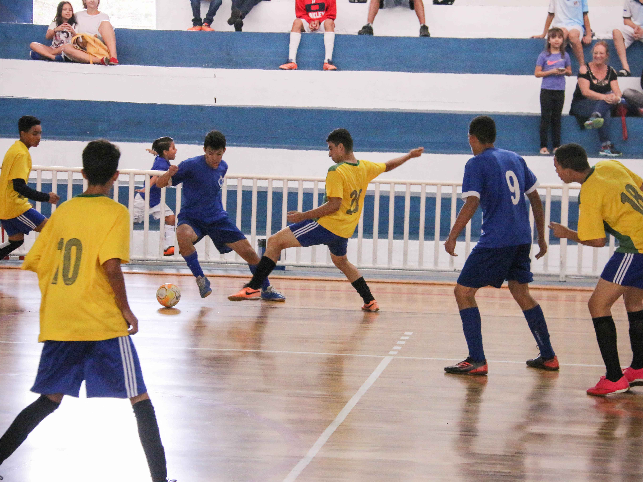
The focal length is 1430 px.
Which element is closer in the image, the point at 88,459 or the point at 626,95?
the point at 88,459

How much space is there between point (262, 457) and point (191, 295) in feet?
29.0

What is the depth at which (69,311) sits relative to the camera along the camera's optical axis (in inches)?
194

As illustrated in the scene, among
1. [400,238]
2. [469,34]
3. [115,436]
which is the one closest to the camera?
[115,436]

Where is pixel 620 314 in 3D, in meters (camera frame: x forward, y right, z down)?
(13.17, 2.75, 0.67)

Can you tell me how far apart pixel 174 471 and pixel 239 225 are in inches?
503

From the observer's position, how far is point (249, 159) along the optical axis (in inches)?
908

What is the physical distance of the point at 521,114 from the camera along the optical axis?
76.6 feet

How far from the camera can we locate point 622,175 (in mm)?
7529

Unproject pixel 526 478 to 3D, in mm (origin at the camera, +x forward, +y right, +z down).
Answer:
(5222, 747, 864)

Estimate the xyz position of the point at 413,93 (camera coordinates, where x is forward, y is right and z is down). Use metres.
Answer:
(24.35, 1.57, -2.51)

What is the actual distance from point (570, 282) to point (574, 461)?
12519 mm

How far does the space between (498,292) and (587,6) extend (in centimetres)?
988

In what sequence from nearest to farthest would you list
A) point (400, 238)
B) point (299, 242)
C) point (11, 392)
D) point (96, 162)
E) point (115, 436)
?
1. point (96, 162)
2. point (115, 436)
3. point (11, 392)
4. point (299, 242)
5. point (400, 238)

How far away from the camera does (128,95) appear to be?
2450 centimetres

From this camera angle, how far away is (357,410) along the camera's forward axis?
22.6 feet

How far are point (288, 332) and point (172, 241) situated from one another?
29.0ft

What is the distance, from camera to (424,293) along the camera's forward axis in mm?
15606

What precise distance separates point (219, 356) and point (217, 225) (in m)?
4.39

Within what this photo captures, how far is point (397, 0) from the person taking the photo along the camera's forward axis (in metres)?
26.2

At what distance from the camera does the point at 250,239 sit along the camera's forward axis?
63.1ft

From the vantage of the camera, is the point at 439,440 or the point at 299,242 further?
the point at 299,242

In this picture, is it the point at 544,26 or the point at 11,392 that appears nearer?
the point at 11,392
